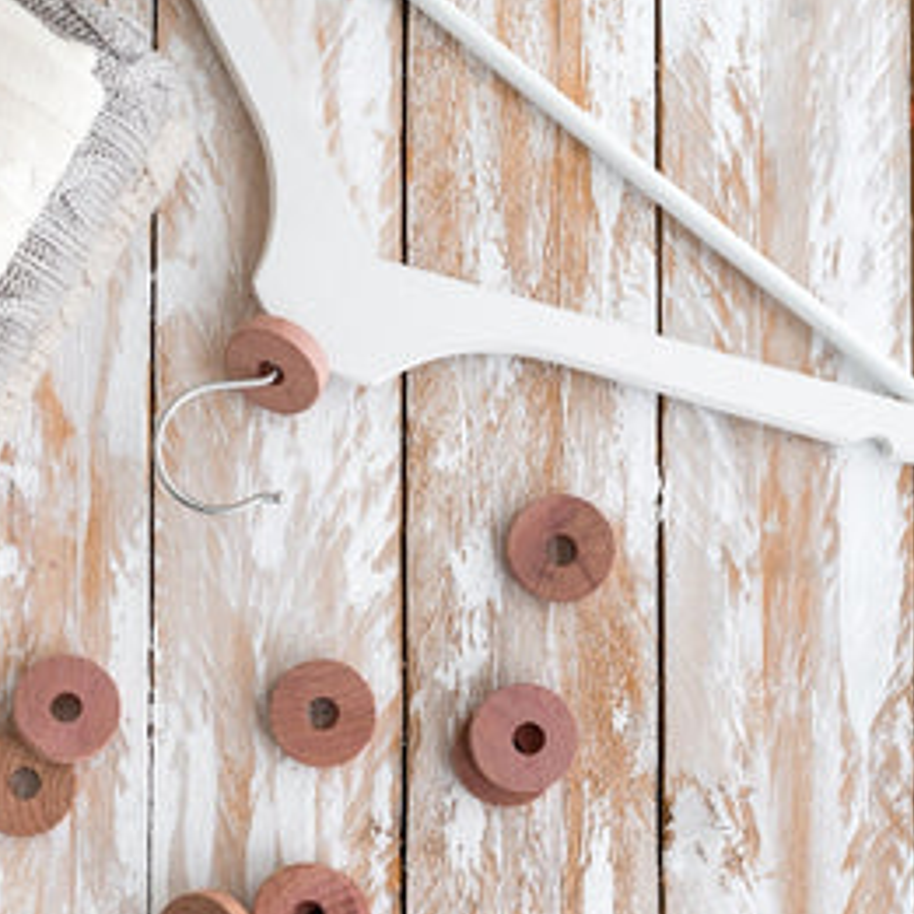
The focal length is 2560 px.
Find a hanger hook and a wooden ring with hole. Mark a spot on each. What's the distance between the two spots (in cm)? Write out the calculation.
Hanger hook: pixel (162, 435), depth ≈ 78.3 cm
Wooden ring with hole: pixel (516, 744), depth ≈ 77.6 cm
Gap across the image ≈ 14.2 cm
Depth gap = 78.3 - 77.6 = 0.7 cm
Distance = √(gap across the image² + depth gap²) = √(14.2² + 0.7²) = 14.2 cm
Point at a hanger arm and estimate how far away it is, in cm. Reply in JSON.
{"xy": [614, 351], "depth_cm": 76.8}
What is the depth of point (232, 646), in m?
0.786
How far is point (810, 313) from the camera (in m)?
0.775
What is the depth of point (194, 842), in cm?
78.7
